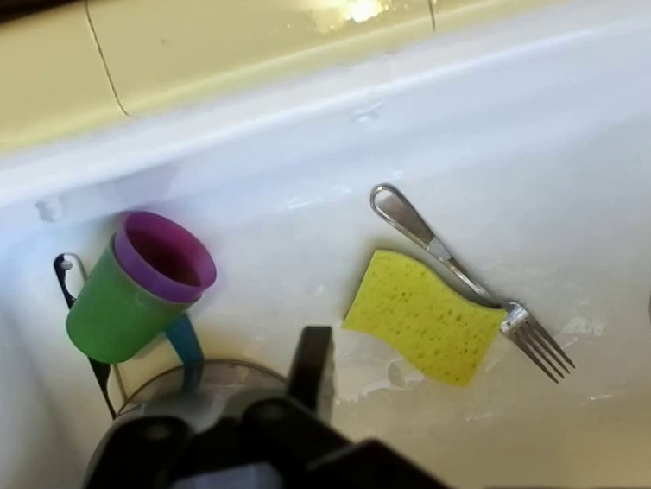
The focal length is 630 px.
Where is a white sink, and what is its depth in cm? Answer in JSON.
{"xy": [559, 114], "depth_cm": 47.5}
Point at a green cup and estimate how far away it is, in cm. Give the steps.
Location: (117, 313)
Endpoints: (83, 287), (152, 339)
Size in pixels = sqrt((152 - 83)^2 + (339 - 287)^2) = 86 px
Actual size: about 6.1 cm
Distance from the camera = focal length * actual size / size in pixels = 630 * 6.1 / 86 = 44.7 cm
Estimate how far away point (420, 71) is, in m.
0.32
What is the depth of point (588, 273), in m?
0.51
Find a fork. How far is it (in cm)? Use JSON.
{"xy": [439, 249], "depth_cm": 50.1}
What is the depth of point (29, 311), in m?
0.50
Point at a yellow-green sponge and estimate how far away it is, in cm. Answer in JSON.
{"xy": [425, 317], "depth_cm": 49.7}
